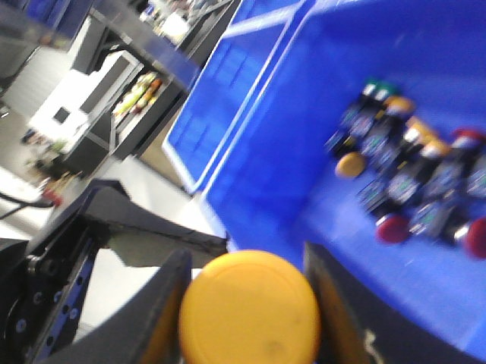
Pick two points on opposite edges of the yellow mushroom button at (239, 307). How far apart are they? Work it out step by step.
True span ≈ 3.5 cm
Opposite edges: (181, 307), (317, 307)
Span in the image = 317 − 181 = 136 px
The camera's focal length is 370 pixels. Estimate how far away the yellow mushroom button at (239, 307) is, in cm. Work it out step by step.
Depth = focal length × true span / span in the image = 370 × 3.5 / 136 = 9.5 cm
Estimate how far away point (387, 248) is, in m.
0.448
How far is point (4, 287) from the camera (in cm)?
16.1
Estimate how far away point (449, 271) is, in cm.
37.2
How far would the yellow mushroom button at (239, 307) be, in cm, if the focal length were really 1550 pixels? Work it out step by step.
Depth = focal length × true span / span in the image = 1550 × 3.5 / 136 = 39.9 cm
